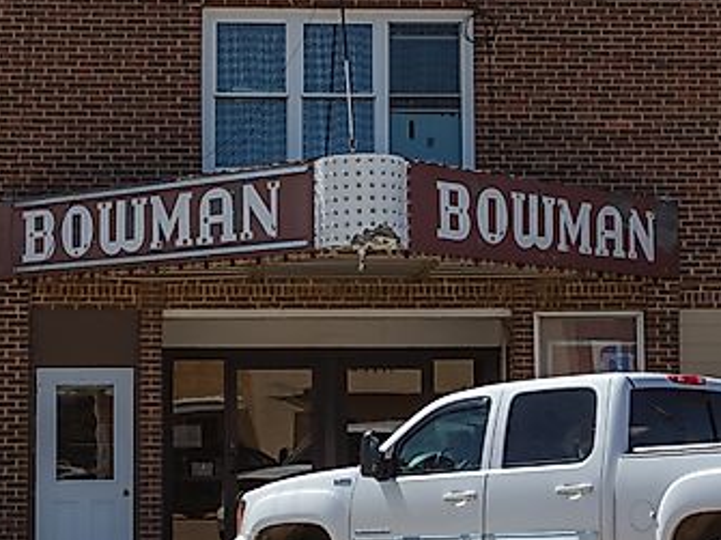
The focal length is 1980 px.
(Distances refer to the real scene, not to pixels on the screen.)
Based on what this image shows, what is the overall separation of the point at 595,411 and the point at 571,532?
2.61 feet

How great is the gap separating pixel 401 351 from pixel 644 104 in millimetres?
3440

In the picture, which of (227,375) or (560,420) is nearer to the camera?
(560,420)

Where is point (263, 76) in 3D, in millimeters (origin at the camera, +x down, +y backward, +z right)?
(-1895, -19359, -948)

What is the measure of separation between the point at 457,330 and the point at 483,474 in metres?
6.85

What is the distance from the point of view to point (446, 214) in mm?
16456

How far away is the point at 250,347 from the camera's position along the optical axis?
64.8 feet

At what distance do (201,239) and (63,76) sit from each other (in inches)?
124

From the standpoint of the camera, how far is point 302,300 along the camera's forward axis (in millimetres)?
19086

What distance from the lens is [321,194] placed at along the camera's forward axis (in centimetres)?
1612

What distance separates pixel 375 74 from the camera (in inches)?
763

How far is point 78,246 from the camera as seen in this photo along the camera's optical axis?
1782cm

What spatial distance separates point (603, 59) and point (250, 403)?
489 cm

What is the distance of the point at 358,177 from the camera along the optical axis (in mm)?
16044

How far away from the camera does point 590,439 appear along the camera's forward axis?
12765mm

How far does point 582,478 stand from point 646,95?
25.0ft

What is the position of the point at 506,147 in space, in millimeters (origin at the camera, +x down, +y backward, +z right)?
(-1193, -19272, 1424)

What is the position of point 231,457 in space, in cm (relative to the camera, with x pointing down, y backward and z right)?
(187, -1965, -129)

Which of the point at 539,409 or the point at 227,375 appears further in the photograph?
the point at 227,375

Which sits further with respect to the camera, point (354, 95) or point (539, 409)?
point (354, 95)

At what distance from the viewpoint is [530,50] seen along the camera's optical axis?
19.5 m
